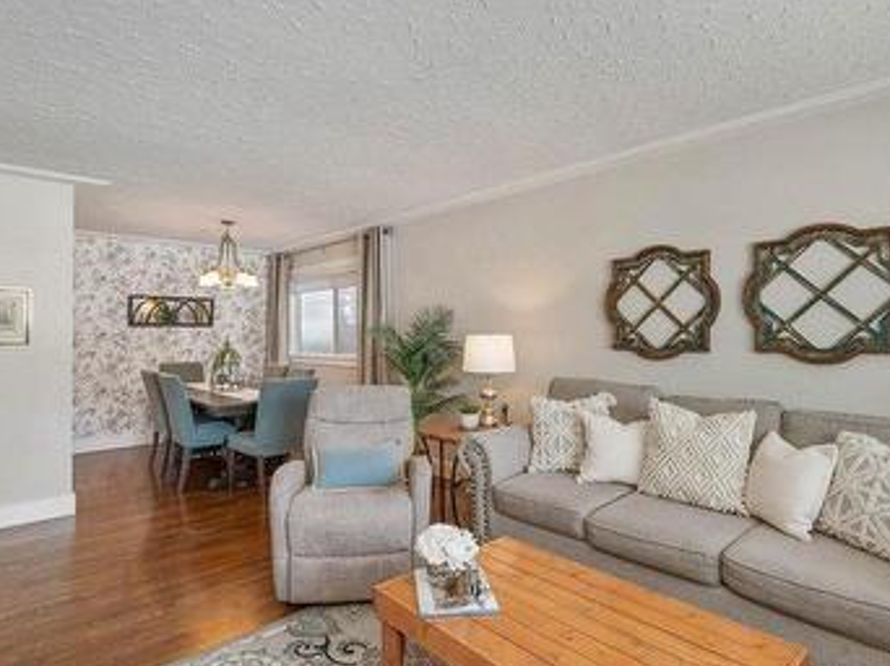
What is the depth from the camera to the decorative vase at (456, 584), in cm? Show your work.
Edges: (428, 581), (480, 581)
True size across the line of sight ≈ 16.2 cm
Size in pixels = 480 - 428 = 52 px
Focal length ≈ 530 px
Distance from the camera = focal length × true size / size in pixels = 530 × 16.2 / 52 = 165.1 cm
